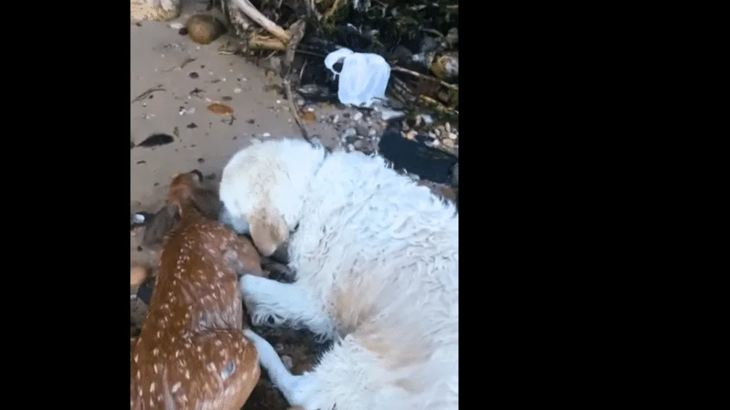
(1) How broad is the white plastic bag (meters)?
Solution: roughly 0.16 meters
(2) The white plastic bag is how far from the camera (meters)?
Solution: The camera is 1.73 meters from the white plastic bag.
